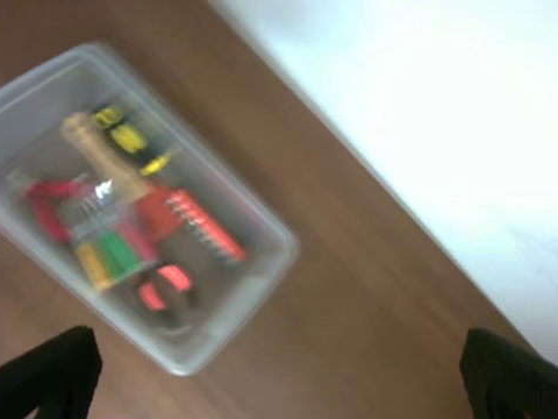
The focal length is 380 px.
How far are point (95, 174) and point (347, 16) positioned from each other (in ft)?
1.20

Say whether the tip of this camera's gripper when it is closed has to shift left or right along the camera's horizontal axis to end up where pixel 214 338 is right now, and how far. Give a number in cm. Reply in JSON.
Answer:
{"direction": "left", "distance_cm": 6.5}

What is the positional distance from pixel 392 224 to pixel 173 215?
1.113 feet

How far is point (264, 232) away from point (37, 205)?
266mm

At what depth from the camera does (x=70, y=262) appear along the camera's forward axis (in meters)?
0.43

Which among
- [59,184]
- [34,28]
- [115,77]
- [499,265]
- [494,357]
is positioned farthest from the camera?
[499,265]

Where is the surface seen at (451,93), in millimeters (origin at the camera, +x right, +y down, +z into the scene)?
(203, -136, 441)

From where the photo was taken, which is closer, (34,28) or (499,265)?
(34,28)

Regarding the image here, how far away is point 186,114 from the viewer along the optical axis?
52.6cm

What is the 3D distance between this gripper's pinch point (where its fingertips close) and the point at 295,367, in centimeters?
43.6

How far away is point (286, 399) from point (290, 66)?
0.48 m

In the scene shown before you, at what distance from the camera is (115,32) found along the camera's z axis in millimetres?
517

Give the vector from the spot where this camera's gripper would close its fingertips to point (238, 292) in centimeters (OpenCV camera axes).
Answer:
(-4.7, 6.3, 35.0)

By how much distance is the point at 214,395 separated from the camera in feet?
1.49

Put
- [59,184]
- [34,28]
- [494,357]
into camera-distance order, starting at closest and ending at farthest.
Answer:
[494,357]
[59,184]
[34,28]

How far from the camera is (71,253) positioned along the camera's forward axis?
0.43 metres

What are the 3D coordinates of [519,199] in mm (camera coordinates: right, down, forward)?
(305, -13, 475)

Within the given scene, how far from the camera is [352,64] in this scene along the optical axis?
0.51m

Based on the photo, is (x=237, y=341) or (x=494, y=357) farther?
(x=237, y=341)

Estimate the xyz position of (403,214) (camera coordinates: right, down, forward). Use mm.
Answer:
(205, 8, 617)

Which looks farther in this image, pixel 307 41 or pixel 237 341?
pixel 307 41

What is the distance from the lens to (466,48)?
1.295 ft

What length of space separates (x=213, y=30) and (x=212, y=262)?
35.2 centimetres

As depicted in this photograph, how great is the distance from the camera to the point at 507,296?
1.992ft

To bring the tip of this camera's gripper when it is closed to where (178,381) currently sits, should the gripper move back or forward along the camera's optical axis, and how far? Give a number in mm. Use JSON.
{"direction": "forward", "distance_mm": 348}

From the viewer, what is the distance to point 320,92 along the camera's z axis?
1.918 feet

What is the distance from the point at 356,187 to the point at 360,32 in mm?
228
